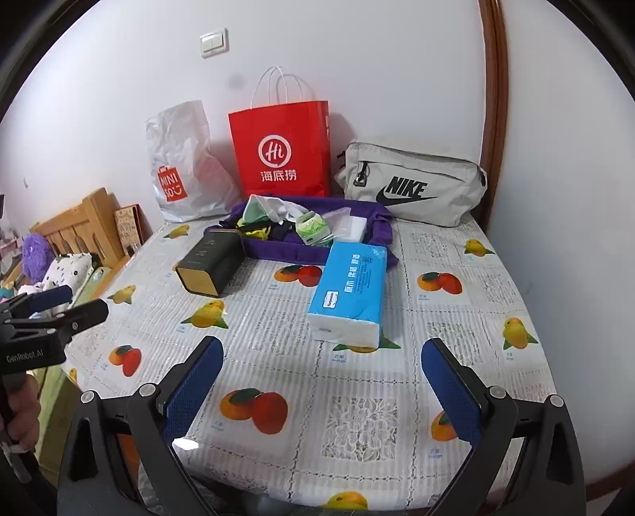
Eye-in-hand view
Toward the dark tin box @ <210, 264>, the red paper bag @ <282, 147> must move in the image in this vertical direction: down.
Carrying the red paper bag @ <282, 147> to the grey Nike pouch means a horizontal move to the right in the frame.
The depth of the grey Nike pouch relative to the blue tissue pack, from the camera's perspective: farther.
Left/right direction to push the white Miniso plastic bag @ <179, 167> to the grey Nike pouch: right.
